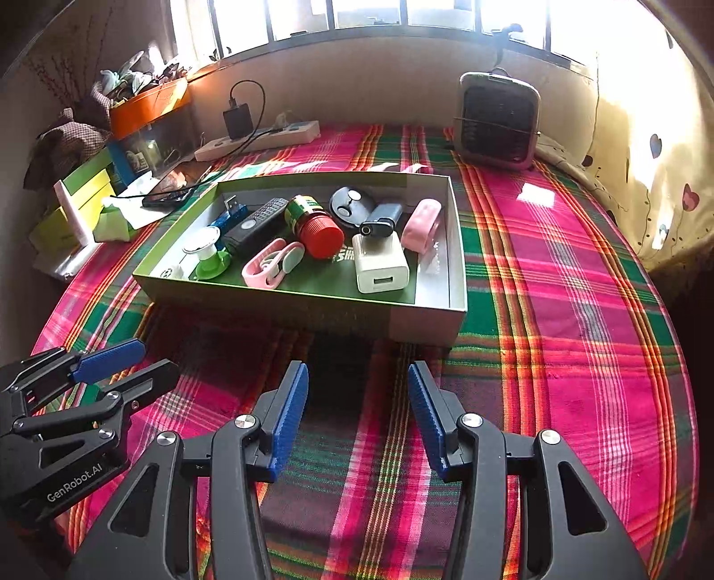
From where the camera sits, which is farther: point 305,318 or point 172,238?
point 172,238

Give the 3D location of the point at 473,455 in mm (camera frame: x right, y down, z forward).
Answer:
(33, 43, 62)

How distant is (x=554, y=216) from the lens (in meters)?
0.235

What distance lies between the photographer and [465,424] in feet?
0.242

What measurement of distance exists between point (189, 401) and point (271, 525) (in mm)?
89

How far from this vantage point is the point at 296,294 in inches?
5.45

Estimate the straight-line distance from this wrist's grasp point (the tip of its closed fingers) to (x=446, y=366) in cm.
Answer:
5.2

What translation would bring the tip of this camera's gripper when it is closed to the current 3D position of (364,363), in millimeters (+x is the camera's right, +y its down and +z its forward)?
(4, -1, 21)

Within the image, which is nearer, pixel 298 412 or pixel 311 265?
pixel 298 412

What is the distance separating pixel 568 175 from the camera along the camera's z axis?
316 mm

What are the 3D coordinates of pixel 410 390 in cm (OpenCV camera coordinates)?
(2.4, 3.8, 11.0)

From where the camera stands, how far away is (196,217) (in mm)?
236

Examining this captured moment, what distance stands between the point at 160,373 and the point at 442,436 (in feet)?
0.467

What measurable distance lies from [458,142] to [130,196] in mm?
465

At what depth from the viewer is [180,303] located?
0.179 meters

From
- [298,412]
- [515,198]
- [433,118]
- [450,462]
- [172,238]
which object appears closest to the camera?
[450,462]

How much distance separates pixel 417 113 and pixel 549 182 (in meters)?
0.290

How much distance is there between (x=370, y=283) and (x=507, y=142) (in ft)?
0.951

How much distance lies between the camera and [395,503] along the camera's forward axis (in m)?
0.101

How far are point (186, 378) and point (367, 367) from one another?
11.7 cm

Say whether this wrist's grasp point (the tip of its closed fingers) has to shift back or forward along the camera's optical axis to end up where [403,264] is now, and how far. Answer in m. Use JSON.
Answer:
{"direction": "forward", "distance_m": 0.037}

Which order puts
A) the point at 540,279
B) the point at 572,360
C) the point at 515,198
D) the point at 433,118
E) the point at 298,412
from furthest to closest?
1. the point at 433,118
2. the point at 515,198
3. the point at 540,279
4. the point at 572,360
5. the point at 298,412

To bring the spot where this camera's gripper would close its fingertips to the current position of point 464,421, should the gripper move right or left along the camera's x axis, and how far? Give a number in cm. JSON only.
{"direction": "right", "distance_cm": 3.3}

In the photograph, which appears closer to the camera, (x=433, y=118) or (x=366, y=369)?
(x=366, y=369)

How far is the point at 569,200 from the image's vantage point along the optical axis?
10.30 inches

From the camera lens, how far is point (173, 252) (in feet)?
0.698

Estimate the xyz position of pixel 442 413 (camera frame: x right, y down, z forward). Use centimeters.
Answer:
(2.9, 3.7, 8.1)
